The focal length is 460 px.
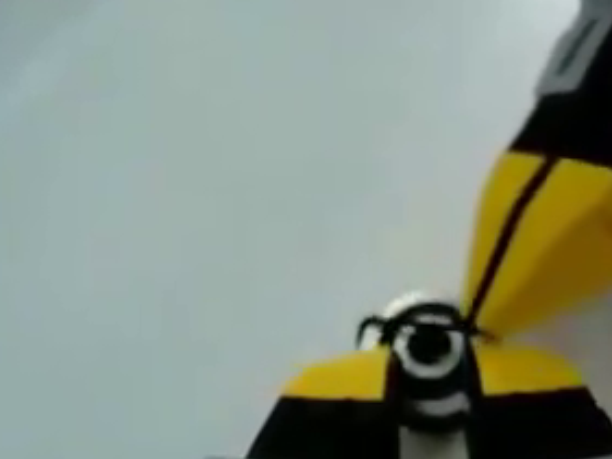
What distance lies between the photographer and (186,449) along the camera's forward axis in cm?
15.2

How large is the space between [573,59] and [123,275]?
20.3 centimetres

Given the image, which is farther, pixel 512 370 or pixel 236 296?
pixel 236 296

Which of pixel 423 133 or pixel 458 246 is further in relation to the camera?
pixel 423 133

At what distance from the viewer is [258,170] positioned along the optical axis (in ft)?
0.715

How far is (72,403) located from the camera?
6.87 inches

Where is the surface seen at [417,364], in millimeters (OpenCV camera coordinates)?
(30, 40, 127)

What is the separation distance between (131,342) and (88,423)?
42mm

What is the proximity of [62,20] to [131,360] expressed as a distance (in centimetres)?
47.0

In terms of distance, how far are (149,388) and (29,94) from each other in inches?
12.92

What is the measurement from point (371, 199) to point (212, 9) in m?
0.249

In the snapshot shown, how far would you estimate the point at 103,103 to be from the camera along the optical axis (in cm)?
30.5

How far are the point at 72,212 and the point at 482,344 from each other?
226mm

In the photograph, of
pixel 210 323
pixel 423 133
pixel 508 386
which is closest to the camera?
pixel 508 386

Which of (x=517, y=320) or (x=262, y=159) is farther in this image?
(x=262, y=159)

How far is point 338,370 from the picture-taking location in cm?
10.5

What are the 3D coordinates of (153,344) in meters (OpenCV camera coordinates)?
(-0.064, 0.049, 0.180)

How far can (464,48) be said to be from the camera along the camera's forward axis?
0.228 meters

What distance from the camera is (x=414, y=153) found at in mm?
196

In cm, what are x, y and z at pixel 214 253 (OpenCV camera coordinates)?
(-4.0, 1.1, 19.8)

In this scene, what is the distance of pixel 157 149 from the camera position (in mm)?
252

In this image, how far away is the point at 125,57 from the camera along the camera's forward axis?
1.110 feet

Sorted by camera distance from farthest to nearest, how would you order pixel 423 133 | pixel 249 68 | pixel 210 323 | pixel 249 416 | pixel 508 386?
pixel 249 68 → pixel 423 133 → pixel 210 323 → pixel 249 416 → pixel 508 386
